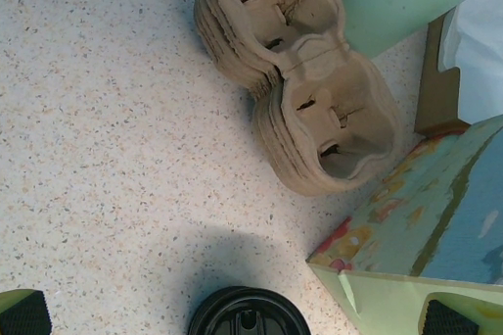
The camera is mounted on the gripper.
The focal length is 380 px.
Splitting the photo down the middle, which half would be wrong to throw away if the part of the paper bag at (461, 219) is needed, left or right?
Right

To centre the paper bag at (461, 219) in view, should the wrist camera pan left or right?
Right

